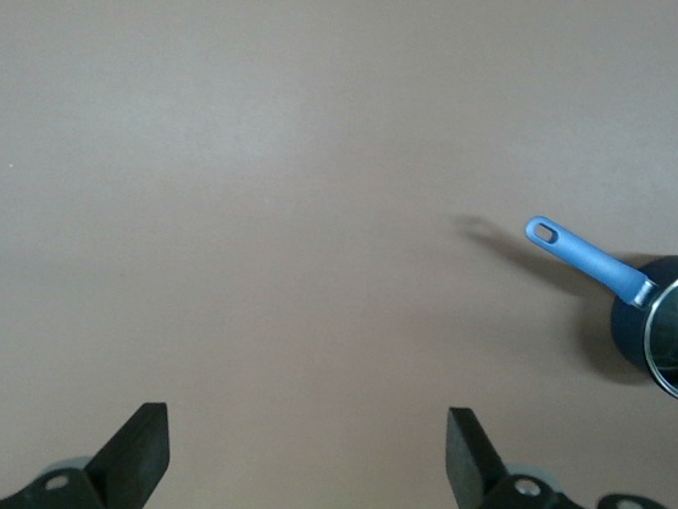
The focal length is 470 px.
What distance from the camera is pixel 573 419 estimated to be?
63.9 cm

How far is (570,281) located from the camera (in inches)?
24.15

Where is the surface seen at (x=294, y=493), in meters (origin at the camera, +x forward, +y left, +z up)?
(0.677, 0.064, -0.345)

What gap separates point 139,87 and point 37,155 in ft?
0.556

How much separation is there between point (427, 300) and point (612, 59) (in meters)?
0.373

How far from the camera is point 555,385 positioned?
634 millimetres

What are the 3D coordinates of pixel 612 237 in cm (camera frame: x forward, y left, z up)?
(60.2, -35.0, 2.2)

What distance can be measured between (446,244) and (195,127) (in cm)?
35.9

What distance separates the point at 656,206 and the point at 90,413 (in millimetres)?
818

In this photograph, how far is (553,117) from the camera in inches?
23.05

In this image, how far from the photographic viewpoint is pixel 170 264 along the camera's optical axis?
0.638 meters

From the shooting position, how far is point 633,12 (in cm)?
56.3

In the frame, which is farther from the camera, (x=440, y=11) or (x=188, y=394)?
(x=188, y=394)

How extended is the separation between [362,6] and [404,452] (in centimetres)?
59.0

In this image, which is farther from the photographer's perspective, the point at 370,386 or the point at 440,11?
the point at 370,386

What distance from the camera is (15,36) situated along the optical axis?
23.76 inches

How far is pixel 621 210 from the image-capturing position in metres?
0.597

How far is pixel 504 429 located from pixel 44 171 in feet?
2.343

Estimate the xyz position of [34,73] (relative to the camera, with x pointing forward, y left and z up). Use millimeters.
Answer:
(609, 396, 235)

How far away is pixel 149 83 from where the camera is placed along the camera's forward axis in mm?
604

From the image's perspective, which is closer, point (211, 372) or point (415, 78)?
point (415, 78)
